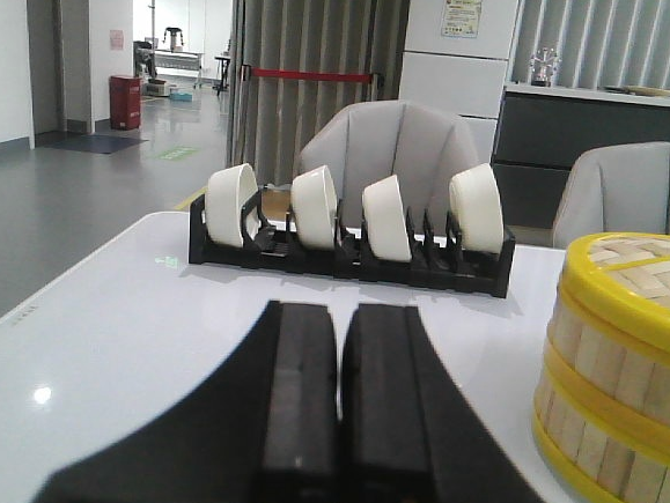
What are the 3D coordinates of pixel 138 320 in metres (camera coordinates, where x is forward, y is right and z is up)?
(0.576, -0.196, -0.069)

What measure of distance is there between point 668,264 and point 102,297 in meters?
0.529

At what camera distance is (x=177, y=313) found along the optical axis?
59.7 cm

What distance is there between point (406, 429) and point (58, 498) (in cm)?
4.4

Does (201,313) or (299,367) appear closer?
(299,367)

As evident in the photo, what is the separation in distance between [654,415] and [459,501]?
1.097 ft

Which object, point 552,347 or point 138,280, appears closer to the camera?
point 552,347

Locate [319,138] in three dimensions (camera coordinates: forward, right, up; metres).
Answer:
(1.557, -0.042, 0.314)

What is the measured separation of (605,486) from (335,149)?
4.170 feet

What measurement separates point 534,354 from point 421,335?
52.5 centimetres

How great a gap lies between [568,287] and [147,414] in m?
0.324

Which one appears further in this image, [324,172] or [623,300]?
[324,172]

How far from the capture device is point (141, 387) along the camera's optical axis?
0.470 meters

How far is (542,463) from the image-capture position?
1.402 ft

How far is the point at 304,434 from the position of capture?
0.080 meters

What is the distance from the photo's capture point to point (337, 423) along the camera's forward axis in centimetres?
8.6

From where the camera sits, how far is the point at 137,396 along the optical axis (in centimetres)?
45.9

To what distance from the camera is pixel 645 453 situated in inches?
13.93

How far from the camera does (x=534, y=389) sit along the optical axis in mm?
522

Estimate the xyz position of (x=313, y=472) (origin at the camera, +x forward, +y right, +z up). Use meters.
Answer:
(0.075, -0.003, -0.028)

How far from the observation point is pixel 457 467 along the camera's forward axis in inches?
2.97

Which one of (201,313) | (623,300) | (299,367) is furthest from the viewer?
(201,313)

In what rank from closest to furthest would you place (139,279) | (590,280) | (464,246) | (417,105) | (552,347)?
(590,280), (552,347), (139,279), (464,246), (417,105)
